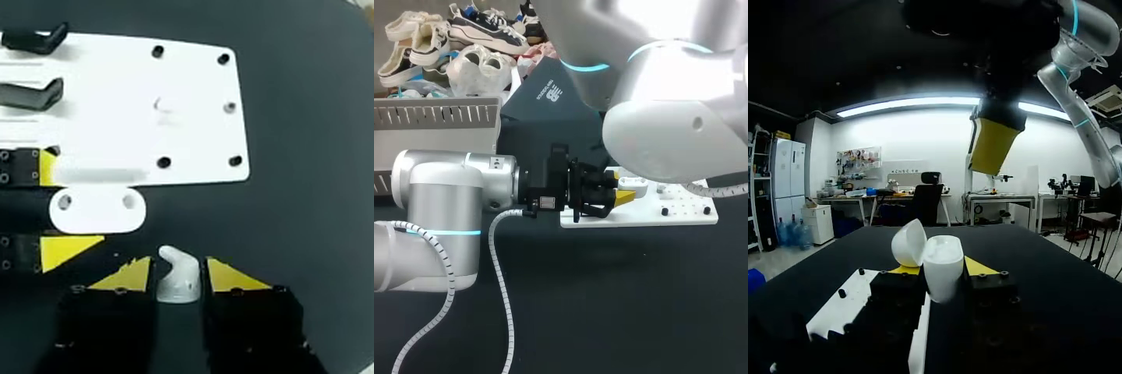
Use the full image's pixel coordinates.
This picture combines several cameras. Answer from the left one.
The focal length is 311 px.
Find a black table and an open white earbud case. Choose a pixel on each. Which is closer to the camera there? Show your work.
Black table: at (321, 142), depth: about 39.8 cm
Open white earbud case: at (106, 205), depth: about 15.4 cm
Depths: 15.4 < 39.8
Answer: open white earbud case
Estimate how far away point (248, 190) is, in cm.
34.1
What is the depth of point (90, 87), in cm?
29.7
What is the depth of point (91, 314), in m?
0.09
